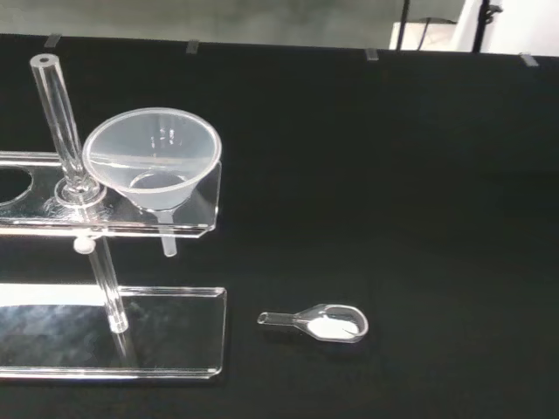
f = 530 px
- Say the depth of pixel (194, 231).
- 14.5 inches.
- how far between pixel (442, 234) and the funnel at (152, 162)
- 14.9 inches.
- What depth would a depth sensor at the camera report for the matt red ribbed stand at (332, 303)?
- I can't spot any matt red ribbed stand.
